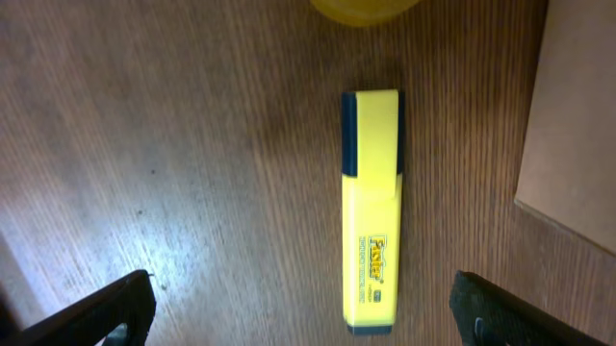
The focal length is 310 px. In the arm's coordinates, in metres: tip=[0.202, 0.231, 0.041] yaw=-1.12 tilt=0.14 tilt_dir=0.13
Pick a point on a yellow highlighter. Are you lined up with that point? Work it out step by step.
Yellow highlighter: pixel (372, 109)
Where the gripper would land: (300, 211)
Error right in the picture ≈ 0.026 m
Error up in the picture ≈ 0.050 m
Picture right, in the arm's axes = (cos(yaw), sin(yaw)) = (cos(-1.12), sin(-1.12)) = (0.436, -0.900)
Picture up, in the arm's axes = (-sin(yaw), cos(yaw)) = (0.900, 0.436)
Move = error right · picture right + error up · picture up = 0.026 · (0.436, -0.900) + 0.050 · (0.900, 0.436) = (0.056, -0.002) m
New position = tip + move = (0.202, 0.231) + (0.056, -0.002) = (0.258, 0.229) m
Length of the move = √(0.056² + (-0.002)²) = 0.056 m
Lined up (within 0.02 m)? 0.056 ≥ 0.02, so no
